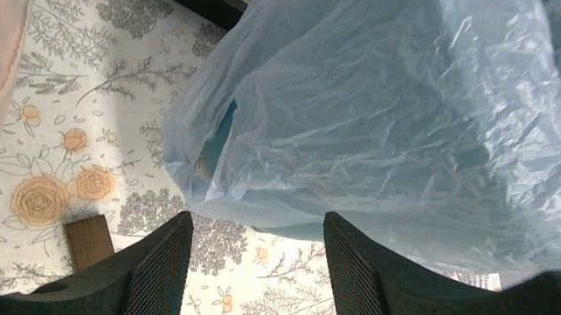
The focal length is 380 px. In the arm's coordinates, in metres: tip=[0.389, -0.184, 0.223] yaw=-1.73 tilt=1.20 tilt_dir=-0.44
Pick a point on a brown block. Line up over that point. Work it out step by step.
Brown block: at (86, 233)
Spot straight below the gripper: (116, 237)
Gap right in the image: about -0.026 m
Gap up in the image: about 0.002 m
Image right, in the arm's axes = (cos(yaw), sin(yaw)) = (cos(-1.73), sin(-1.73)) = (-0.159, -0.987)
Image up, in the arm's axes = (-sin(yaw), cos(yaw)) = (0.987, -0.159)
Move = gap right * image right + gap up * image up = -0.026 * (-0.159, -0.987) + 0.002 * (0.987, -0.159) = (0.006, 0.025) m
Goal = tip + move = (0.389, -0.184) + (0.006, 0.025) = (0.395, -0.159) m
Distance to move = sqrt(0.006^2 + 0.025^2) = 0.026 m
Already lined up (within 0.02 m)? 0.026 >= 0.02, so no
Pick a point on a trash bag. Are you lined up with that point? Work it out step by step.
Trash bag: at (403, 72)
Spot straight below the gripper: (116, 237)
Gap right in the image: about 0.035 m
Gap up in the image: about 0.053 m
Image right, in the arm's axes = (cos(yaw), sin(yaw)) = (cos(-1.73), sin(-1.73)) = (-0.159, -0.987)
Image up, in the arm's axes = (-sin(yaw), cos(yaw)) = (0.987, -0.159)
Move = gap right * image right + gap up * image up = 0.035 * (-0.159, -0.987) + 0.053 * (0.987, -0.159) = (0.047, -0.043) m
Goal = tip + move = (0.389, -0.184) + (0.047, -0.043) = (0.436, -0.227) m
Distance to move = sqrt(0.047^2 + (-0.043)^2) = 0.064 m
Lined up (within 0.02 m)? 0.064 >= 0.02, so no
